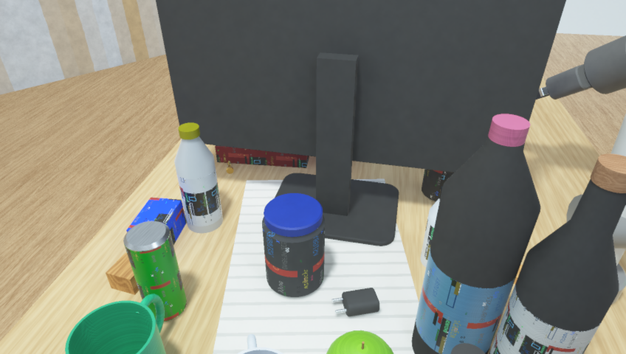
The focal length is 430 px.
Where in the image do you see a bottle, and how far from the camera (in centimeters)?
(477, 243), 39.0 centimeters

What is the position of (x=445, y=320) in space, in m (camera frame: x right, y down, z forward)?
(0.140, 0.152, 0.457)

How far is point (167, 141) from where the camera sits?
2.57 metres

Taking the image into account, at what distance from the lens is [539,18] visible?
0.54 meters

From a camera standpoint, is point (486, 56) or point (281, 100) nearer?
point (486, 56)

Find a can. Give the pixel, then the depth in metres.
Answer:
[156,266], 0.513 metres

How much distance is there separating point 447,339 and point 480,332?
3.6 cm

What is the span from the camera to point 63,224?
6.353 ft

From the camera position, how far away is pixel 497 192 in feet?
1.22

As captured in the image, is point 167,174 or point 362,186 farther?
point 167,174

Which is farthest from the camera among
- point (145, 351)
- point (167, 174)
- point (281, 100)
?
point (167, 174)

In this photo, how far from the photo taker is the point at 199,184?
665mm

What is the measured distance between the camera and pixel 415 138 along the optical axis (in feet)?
2.17

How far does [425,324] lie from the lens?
48.8 cm

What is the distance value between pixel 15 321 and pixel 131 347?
131.2cm

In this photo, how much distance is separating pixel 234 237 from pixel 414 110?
34.8cm

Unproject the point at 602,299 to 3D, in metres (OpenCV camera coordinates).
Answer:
(0.242, 0.103, 0.362)

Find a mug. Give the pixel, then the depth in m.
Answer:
[119,329], 0.498 m

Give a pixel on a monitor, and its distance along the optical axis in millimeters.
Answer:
(356,86), 628 millimeters

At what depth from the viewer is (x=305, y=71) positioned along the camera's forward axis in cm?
64.1

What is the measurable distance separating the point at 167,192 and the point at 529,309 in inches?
25.07
